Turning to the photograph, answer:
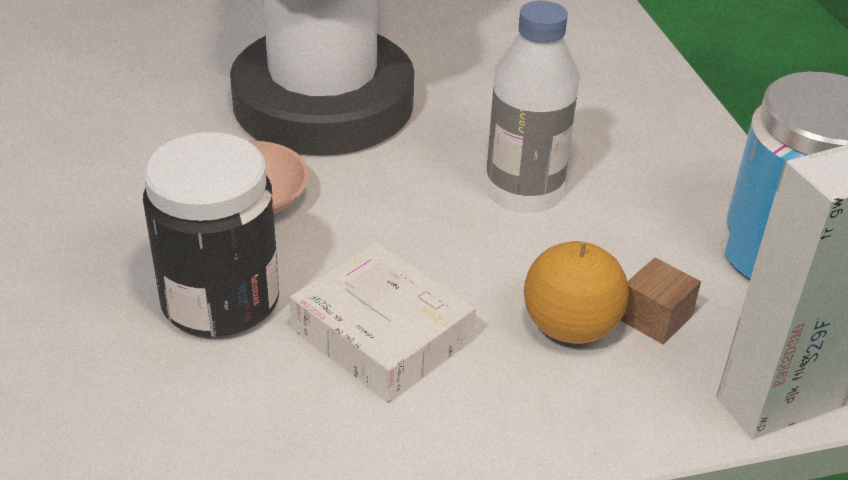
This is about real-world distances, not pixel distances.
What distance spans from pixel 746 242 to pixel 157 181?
0.363 meters

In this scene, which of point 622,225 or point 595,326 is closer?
point 595,326

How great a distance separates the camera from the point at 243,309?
0.654 metres

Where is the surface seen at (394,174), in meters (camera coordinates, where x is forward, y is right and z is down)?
(0.798, -0.021, -0.047)

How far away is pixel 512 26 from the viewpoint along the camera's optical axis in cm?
96.6

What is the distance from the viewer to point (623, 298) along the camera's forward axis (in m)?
0.649

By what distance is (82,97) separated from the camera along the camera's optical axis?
2.827 ft

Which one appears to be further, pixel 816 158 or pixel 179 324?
pixel 179 324

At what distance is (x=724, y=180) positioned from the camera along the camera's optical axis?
31.67 inches

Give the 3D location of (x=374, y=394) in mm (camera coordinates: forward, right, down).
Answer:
(638, -28, 88)

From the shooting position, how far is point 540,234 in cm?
75.2

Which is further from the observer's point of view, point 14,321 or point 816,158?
point 14,321

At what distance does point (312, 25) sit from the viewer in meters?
0.772

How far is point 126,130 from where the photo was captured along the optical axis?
0.830m

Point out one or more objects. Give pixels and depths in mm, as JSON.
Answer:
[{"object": "bottle", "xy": [532, 113], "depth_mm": 716}, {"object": "box", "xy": [382, 320], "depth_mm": 644}]

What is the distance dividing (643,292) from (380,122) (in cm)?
24.5

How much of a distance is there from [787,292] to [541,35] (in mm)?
232

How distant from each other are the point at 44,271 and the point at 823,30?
200.4 cm
